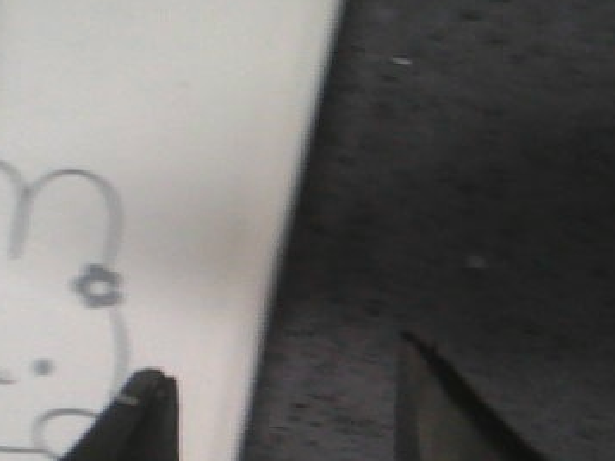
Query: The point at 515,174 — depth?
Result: Its depth is about 21 centimeters.
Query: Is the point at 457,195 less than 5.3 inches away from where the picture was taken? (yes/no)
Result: no
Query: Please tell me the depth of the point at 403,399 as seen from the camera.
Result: Its depth is about 12 centimeters.
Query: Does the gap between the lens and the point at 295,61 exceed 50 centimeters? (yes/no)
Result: no
